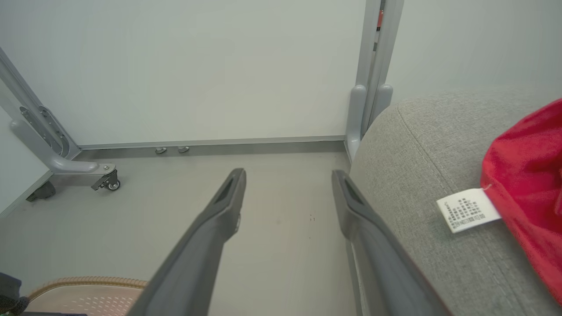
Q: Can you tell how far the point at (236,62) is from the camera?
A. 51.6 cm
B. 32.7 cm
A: A. 51.6 cm
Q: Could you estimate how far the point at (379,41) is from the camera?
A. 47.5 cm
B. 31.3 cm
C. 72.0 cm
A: A. 47.5 cm
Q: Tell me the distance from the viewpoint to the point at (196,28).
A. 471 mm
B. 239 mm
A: A. 471 mm
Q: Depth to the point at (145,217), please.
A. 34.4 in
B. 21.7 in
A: B. 21.7 in
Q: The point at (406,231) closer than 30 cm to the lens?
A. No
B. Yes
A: B. Yes
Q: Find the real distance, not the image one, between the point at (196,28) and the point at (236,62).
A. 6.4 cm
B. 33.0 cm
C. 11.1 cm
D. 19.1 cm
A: C. 11.1 cm
